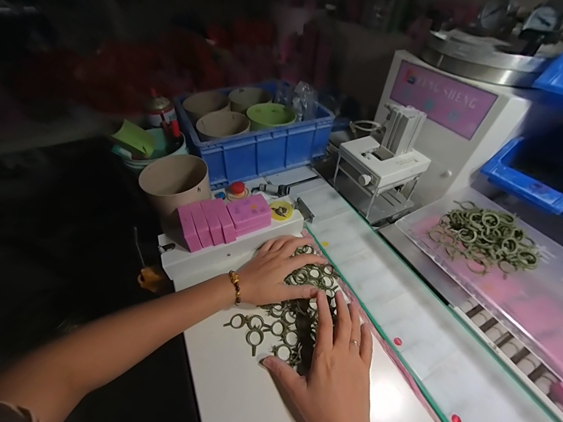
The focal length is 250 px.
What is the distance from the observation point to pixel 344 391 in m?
0.283

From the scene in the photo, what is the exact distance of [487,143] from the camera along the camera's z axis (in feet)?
1.353

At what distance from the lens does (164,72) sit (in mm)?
922

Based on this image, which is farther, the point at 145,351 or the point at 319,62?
the point at 319,62

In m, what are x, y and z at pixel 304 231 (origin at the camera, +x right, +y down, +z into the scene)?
(0.047, 0.041, 0.488)

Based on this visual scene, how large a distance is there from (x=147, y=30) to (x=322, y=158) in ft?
2.793

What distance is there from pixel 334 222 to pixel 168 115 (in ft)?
1.396

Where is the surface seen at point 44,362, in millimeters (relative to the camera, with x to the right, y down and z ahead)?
(-233, 149, 241)

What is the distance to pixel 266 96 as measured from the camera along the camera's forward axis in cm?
70.5

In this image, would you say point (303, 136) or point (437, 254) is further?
point (303, 136)

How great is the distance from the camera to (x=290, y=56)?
3.937ft

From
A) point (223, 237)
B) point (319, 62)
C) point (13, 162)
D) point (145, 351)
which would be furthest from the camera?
point (319, 62)

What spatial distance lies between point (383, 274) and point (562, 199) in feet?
0.891

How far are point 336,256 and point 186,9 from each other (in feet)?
4.490

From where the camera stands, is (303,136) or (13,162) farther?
(13,162)

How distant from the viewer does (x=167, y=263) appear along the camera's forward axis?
39.0cm

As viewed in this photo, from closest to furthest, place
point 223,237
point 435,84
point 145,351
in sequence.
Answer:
point 145,351
point 223,237
point 435,84

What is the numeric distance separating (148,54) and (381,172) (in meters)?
0.930

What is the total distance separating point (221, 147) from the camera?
50.0 cm

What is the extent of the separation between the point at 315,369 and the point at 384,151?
418 mm

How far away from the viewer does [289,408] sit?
299 millimetres

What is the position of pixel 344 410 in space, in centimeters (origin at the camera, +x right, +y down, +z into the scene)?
(7.0, 22.1, 27.1)

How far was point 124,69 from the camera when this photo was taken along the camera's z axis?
0.797 meters
